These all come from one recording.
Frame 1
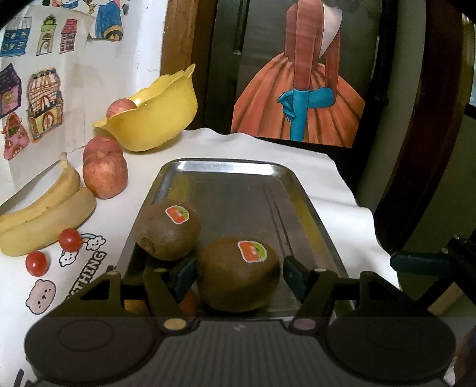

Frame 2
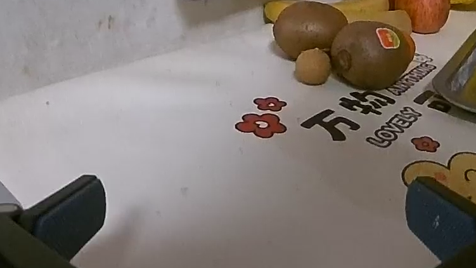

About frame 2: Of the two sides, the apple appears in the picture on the right.
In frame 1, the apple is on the left.
